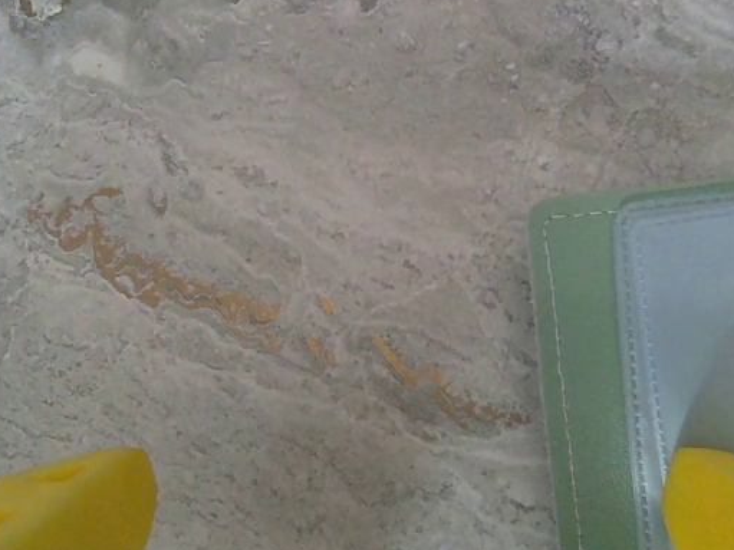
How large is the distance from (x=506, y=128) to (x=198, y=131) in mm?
68

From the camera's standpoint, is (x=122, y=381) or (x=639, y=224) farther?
(x=122, y=381)

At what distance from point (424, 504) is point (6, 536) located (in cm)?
6.9

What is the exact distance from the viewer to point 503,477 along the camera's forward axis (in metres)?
0.105

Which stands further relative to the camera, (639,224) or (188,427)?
(188,427)

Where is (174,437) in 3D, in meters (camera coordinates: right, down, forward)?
(-0.042, 0.036, 0.127)

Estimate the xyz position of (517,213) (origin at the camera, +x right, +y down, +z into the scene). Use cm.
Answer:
(2.9, -1.2, 10.6)

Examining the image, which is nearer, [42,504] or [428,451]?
[42,504]

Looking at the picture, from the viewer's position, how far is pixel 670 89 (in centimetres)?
9.8

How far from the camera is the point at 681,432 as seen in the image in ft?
0.303

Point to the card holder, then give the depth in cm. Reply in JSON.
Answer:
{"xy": [581, 398], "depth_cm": 9.9}

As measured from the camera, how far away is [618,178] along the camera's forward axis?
0.100 m

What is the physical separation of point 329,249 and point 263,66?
43 mm

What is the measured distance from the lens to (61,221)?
139mm

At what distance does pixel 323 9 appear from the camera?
0.393ft

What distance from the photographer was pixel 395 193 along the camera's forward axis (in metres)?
0.114

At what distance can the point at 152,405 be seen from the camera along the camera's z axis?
0.425ft

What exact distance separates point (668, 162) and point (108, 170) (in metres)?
0.121
